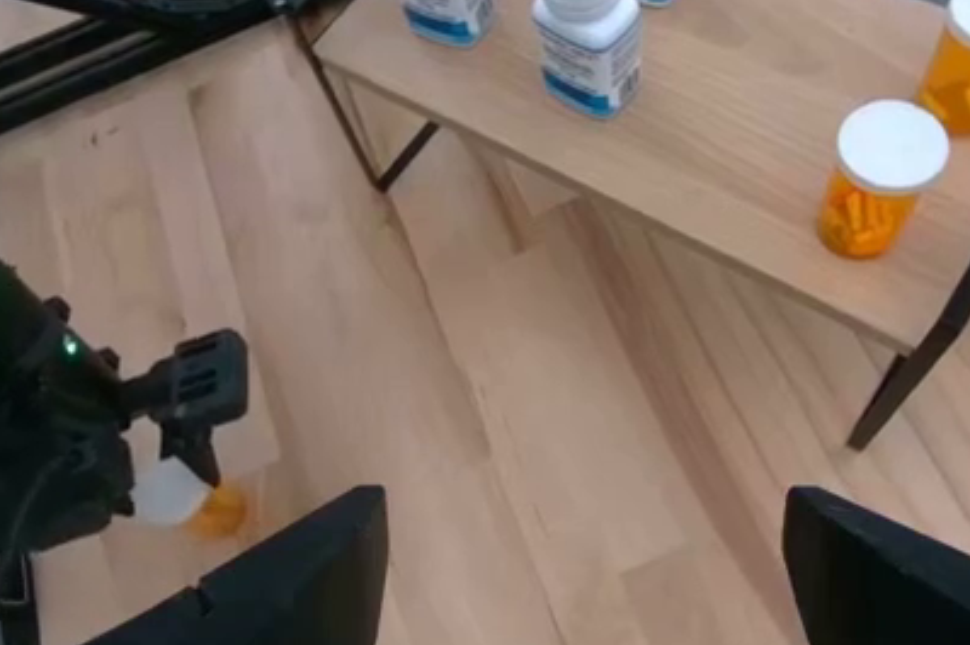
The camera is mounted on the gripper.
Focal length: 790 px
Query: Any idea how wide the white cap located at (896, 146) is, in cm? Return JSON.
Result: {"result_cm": 4.5}
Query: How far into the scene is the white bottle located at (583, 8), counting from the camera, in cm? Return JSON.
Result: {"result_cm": 37.3}
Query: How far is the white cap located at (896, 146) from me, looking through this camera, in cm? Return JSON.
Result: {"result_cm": 33.1}
